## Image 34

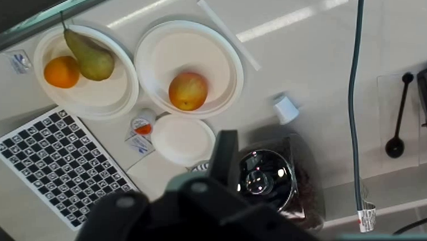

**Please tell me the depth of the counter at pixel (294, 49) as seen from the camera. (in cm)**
roughly 78.2 centimetres

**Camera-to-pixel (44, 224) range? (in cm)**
roughly 123.0 centimetres

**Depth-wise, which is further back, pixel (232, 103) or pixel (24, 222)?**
pixel (24, 222)

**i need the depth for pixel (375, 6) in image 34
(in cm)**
roughly 69.6 centimetres

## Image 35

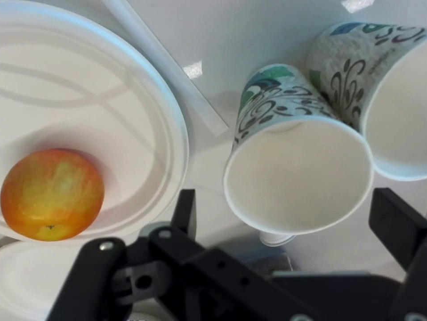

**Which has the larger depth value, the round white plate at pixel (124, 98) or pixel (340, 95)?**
the round white plate at pixel (124, 98)

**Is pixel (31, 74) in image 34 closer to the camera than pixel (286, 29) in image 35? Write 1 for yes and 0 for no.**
0

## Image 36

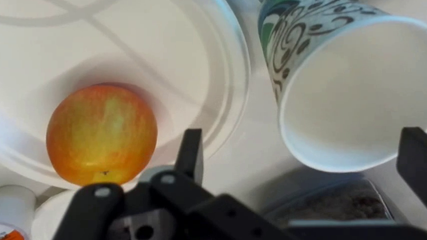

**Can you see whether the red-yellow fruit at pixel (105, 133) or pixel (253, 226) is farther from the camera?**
the red-yellow fruit at pixel (105, 133)

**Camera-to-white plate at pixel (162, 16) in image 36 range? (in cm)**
roughly 25.2 centimetres

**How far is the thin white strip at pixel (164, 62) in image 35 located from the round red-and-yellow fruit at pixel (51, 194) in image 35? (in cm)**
roughly 13.3 centimetres

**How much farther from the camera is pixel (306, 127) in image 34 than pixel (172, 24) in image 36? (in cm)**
62.8 centimetres

